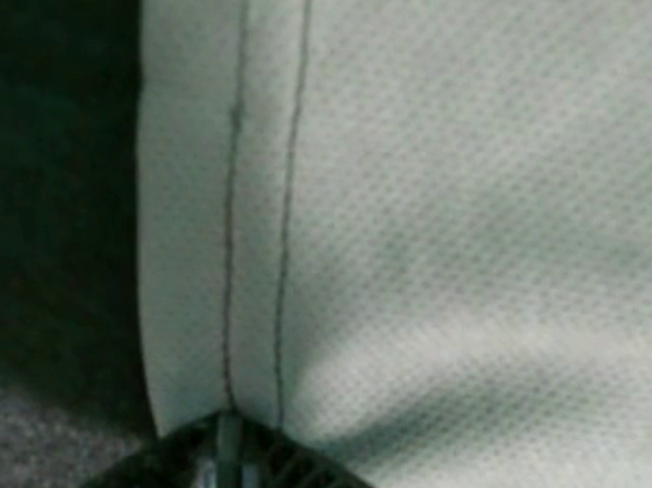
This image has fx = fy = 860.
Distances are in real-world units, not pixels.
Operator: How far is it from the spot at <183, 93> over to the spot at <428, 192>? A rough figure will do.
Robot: 35 millimetres or so.
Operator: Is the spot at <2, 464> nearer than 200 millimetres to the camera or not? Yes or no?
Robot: Yes.
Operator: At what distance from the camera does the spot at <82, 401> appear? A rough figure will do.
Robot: I'd estimate 144 millimetres.
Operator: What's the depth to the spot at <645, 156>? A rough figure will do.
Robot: The camera is 117 millimetres from the spot at <645, 156>.
